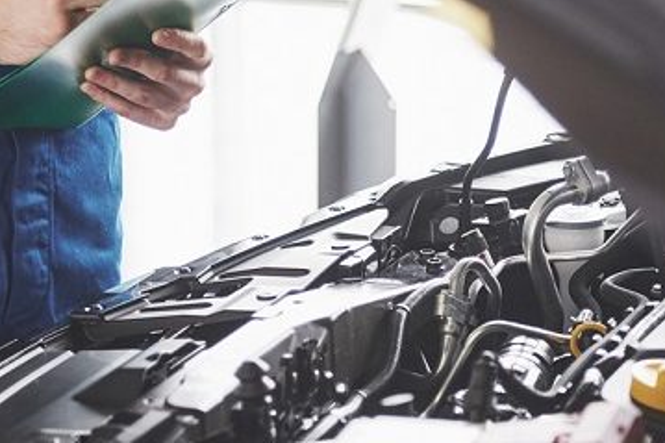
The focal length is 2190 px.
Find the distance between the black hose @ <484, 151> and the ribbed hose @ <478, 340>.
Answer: about 0.9 feet
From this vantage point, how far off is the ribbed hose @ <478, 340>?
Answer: about 5.4 feet
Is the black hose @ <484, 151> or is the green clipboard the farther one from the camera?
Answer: the black hose
